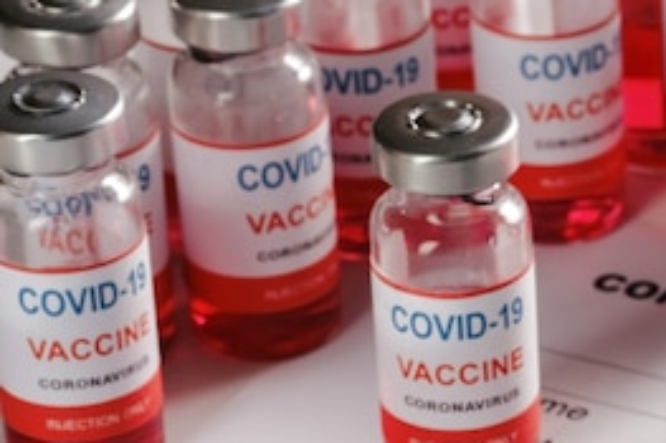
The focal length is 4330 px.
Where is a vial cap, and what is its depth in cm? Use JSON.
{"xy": [446, 143], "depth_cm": 59.8}
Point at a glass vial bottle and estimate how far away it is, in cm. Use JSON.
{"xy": [457, 305], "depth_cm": 60.7}
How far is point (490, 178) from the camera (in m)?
0.600
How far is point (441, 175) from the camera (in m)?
0.597
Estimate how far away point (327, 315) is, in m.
0.669
